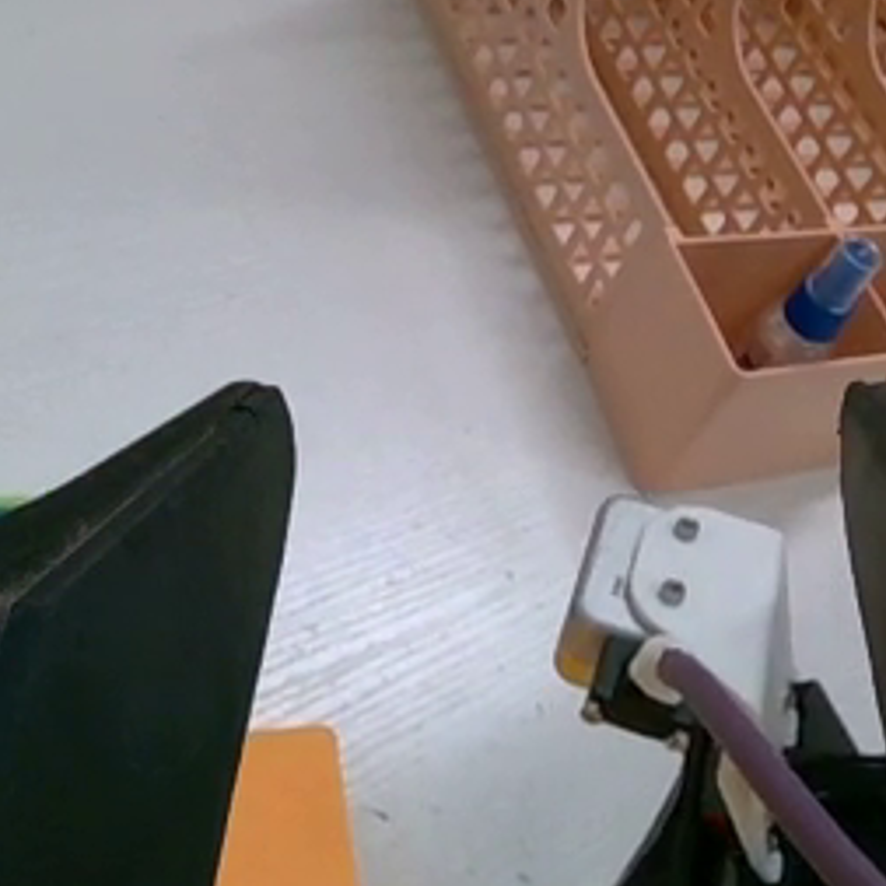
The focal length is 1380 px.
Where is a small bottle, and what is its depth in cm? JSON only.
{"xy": [796, 334], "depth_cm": 50.8}
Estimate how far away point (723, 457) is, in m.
0.541
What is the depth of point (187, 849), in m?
0.114
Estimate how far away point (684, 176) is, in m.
0.650
